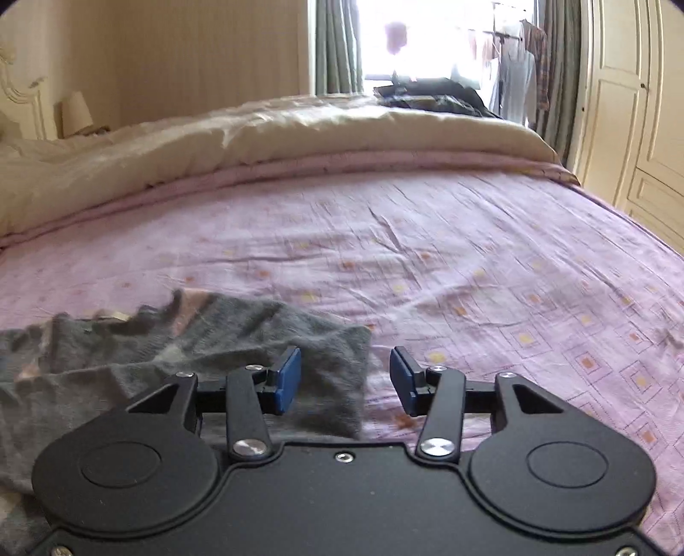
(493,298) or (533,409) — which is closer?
(533,409)

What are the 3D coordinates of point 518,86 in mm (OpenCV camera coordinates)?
(1086, -1207, 1515)

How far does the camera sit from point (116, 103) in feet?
5.23

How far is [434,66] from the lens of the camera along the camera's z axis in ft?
6.32

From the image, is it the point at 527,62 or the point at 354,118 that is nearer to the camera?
the point at 354,118

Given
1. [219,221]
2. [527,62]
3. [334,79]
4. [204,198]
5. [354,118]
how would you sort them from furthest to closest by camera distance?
1. [334,79]
2. [527,62]
3. [354,118]
4. [204,198]
5. [219,221]

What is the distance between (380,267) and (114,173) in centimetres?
52.9

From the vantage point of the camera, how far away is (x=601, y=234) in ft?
1.22

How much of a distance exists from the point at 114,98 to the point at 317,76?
1.49 meters

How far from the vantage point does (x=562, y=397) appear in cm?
16.7

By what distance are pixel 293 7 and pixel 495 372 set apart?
2.02 metres

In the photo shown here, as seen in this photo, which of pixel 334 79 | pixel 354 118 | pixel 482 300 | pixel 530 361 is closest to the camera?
pixel 530 361

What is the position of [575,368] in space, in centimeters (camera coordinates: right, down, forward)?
(17.2, 6.7, 18.7)

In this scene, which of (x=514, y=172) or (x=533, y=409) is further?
(x=514, y=172)

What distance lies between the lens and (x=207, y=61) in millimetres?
1517

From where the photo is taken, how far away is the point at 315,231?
359 mm

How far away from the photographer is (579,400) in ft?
0.53

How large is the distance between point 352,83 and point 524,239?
2102 mm

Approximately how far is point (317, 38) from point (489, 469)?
225.5cm

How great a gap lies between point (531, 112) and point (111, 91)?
283.1 centimetres

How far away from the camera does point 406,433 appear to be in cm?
16.3

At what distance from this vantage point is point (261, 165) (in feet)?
1.77

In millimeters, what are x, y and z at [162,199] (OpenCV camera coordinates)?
(-339, -148, 506)
